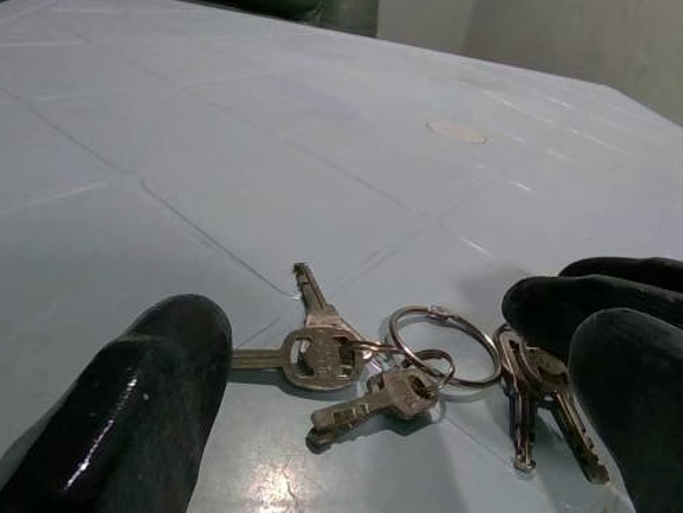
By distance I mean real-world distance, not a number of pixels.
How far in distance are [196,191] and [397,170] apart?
0.433 feet

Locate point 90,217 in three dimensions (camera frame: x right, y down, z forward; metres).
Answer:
(-0.095, -0.015, 0.219)

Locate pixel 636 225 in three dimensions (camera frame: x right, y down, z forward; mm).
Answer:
(190, -19, 352)

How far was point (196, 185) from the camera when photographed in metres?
0.26

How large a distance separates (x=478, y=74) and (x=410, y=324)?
585 millimetres

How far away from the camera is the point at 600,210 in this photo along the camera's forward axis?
14.20 inches

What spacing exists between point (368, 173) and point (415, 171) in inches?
1.43

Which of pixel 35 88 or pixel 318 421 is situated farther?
pixel 35 88

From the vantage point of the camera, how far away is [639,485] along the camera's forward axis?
0.08 m

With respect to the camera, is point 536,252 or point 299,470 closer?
point 299,470

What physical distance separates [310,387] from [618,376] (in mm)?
92

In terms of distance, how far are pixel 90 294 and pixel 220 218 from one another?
7.3 cm

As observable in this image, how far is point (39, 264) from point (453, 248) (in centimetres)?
16.9

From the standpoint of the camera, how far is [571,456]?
0.16 m

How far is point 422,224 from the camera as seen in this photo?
0.918ft

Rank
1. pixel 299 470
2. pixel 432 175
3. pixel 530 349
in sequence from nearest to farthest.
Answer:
1. pixel 299 470
2. pixel 530 349
3. pixel 432 175

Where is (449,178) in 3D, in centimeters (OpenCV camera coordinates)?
(6.8, -4.8, 35.0)

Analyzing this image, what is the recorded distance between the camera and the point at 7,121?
0.28 m

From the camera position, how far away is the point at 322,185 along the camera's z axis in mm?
297

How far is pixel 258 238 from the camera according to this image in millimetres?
232

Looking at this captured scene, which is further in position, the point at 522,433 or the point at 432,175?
the point at 432,175

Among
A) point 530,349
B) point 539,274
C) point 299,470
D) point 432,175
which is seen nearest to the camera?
point 299,470

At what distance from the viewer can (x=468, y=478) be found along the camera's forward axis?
14.3 centimetres
